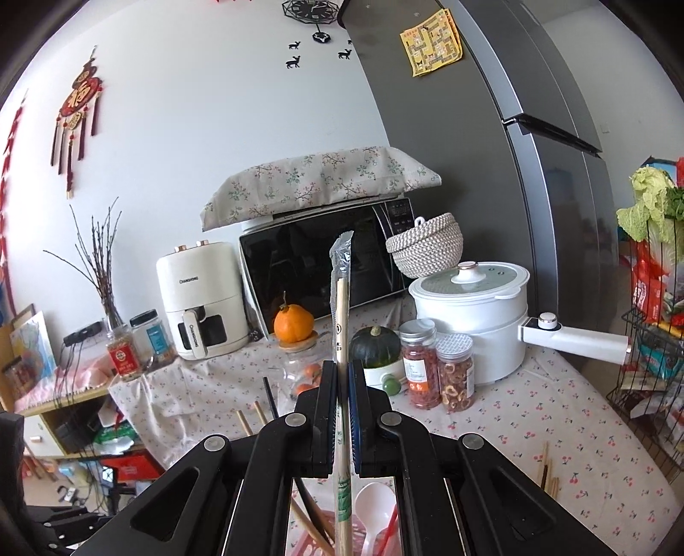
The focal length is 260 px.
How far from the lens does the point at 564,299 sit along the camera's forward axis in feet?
1.59

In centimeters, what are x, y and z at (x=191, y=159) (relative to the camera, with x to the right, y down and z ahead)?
(-54.8, -50.6, 72.6)

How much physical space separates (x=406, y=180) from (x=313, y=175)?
238 mm

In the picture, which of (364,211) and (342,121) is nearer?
(364,211)

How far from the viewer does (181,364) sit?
59.3cm

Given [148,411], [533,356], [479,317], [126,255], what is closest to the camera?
[479,317]

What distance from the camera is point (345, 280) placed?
13.0cm

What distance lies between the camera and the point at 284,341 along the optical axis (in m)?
0.50

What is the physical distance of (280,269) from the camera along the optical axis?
0.59m

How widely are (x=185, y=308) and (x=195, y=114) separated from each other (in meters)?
0.75

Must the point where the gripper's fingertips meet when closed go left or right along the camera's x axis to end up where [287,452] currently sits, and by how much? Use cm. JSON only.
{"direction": "left", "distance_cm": 1.7}

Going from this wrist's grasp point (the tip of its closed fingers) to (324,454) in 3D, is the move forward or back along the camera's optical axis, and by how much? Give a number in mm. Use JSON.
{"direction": "back", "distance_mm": 61}

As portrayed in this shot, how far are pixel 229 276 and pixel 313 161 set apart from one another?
360mm

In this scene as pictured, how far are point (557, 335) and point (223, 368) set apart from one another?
72.5cm

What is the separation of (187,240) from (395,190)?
2.263 feet

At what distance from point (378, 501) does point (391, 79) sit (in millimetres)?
1126

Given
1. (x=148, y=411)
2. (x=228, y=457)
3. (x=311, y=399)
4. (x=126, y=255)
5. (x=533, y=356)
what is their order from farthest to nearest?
(x=126, y=255)
(x=148, y=411)
(x=533, y=356)
(x=311, y=399)
(x=228, y=457)

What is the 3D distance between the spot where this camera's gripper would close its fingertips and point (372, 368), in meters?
0.36

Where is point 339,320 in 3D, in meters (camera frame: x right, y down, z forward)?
(-0.002, 0.009, 0.127)

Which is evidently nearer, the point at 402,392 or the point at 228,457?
the point at 228,457

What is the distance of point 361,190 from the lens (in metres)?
0.59

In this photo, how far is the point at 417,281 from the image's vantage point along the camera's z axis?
51.5 cm

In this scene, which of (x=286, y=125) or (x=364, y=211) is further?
(x=286, y=125)

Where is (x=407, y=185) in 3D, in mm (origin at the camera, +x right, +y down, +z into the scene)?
(160, -293, 611)

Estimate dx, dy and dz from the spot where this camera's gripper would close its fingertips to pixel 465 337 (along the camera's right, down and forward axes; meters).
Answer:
(0.183, 0.019, 0.241)

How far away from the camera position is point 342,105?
33.28 inches

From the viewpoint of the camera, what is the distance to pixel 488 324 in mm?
366
